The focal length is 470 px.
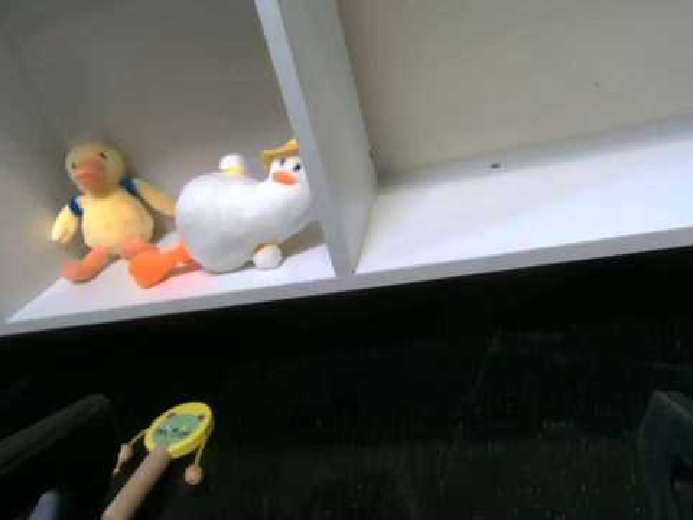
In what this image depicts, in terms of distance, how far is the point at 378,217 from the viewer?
1.301ft

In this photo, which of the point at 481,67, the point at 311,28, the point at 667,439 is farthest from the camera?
the point at 481,67

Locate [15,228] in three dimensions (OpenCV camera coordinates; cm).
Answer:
(-30.4, -2.8, 42.8)

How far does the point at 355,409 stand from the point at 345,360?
5.6cm

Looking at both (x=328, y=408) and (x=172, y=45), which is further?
(x=172, y=45)

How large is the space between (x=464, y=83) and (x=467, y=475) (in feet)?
1.093

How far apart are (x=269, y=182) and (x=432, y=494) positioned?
0.759 feet

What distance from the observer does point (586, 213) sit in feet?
1.039

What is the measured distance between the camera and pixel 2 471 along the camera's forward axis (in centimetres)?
6.5

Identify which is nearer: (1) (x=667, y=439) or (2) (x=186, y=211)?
(1) (x=667, y=439)

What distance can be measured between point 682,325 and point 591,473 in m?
0.143

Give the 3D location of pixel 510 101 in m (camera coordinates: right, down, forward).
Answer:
(0.151, -0.146, 0.439)

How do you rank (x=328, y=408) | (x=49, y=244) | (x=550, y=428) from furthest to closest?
(x=49, y=244) > (x=328, y=408) > (x=550, y=428)

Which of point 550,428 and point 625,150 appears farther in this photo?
point 625,150

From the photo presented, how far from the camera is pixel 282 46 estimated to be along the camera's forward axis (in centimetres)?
26.2

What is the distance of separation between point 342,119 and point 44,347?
43.6 cm

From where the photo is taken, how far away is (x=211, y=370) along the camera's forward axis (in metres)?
0.415

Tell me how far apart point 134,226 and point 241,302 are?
18.1 centimetres

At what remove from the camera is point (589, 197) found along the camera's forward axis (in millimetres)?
334

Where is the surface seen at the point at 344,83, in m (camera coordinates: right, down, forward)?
(-0.002, -0.148, 0.395)

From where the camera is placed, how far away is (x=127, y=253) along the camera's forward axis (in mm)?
436

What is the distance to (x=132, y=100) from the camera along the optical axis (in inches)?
17.93

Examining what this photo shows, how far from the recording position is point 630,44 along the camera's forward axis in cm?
40.6
